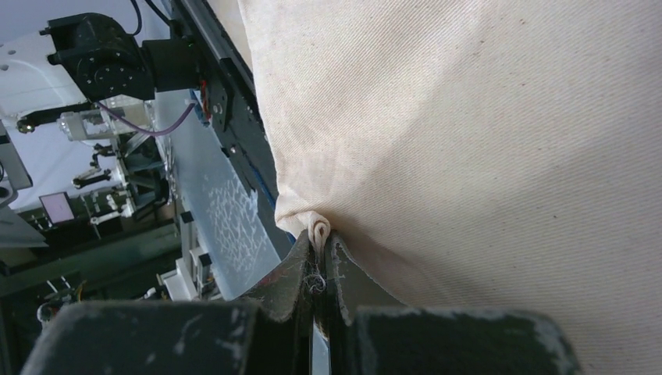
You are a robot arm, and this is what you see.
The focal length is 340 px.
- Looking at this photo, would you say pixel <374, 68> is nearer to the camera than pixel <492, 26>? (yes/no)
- No
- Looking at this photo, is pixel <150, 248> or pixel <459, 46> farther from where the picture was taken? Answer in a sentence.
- Pixel <150, 248> sits farther back.
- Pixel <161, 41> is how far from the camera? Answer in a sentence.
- It's about 41.1 cm away.
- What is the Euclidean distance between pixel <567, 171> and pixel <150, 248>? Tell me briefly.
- Straight line: 547.7 cm.
